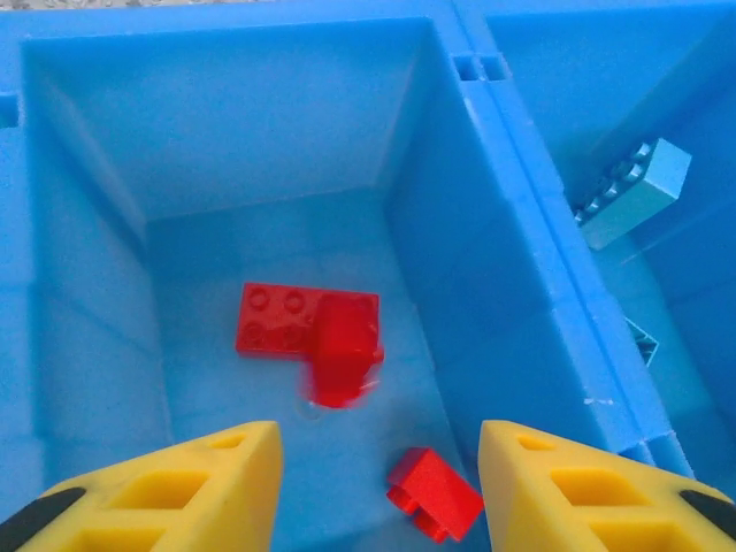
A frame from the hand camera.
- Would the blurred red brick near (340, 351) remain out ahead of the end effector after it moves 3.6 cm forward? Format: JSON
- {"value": true}
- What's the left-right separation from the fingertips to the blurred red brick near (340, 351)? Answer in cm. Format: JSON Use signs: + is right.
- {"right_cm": -1.6}
